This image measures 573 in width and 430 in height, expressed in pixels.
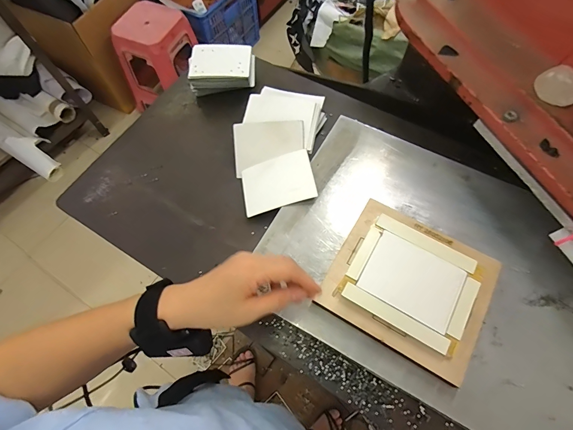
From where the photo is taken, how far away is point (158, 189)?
513 millimetres

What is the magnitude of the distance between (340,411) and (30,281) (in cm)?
150.4

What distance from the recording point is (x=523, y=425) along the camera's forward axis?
1.130 ft

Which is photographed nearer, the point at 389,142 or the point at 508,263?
the point at 508,263

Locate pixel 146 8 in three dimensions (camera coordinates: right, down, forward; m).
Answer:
(-0.630, -0.931, 1.450)

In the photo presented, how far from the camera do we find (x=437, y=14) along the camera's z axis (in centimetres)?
46.4

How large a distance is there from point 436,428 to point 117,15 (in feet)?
6.236

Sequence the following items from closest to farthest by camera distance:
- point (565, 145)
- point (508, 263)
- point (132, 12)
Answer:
1. point (565, 145)
2. point (508, 263)
3. point (132, 12)

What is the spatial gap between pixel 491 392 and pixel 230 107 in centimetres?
55.0

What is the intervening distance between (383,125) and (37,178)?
176.3cm

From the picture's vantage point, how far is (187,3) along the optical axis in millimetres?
1902

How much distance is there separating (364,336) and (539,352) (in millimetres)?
199

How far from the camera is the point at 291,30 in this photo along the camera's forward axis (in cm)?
119.1

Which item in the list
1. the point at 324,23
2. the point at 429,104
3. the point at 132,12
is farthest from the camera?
the point at 132,12

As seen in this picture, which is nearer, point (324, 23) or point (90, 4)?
point (324, 23)

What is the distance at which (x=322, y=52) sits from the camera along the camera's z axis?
44.77 inches

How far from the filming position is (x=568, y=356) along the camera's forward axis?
0.366 metres

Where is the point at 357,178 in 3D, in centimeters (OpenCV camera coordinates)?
(10.5, -5.3, 47.2)

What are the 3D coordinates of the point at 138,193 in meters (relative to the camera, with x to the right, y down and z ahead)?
(-0.232, -0.033, 0.504)

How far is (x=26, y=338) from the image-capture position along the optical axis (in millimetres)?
305

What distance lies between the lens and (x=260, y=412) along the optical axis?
1.352 ft

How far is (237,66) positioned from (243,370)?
103.6 cm

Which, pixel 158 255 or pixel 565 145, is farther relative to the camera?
pixel 158 255
